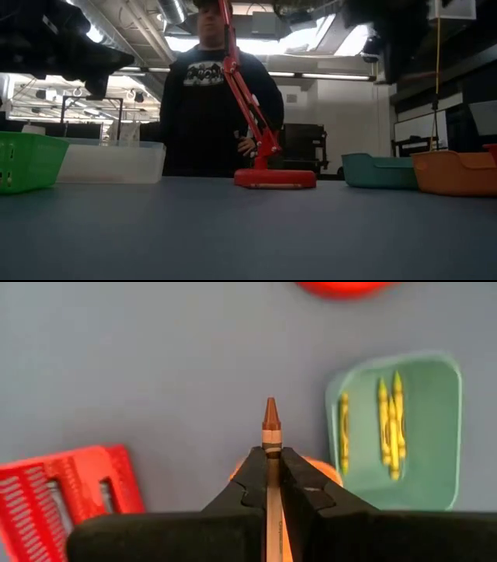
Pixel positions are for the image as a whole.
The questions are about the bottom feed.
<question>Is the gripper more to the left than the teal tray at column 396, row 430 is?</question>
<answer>yep</answer>
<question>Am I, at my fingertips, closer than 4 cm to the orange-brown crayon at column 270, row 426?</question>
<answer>yep</answer>
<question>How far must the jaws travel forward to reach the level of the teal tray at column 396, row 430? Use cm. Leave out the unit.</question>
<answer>15.0</answer>
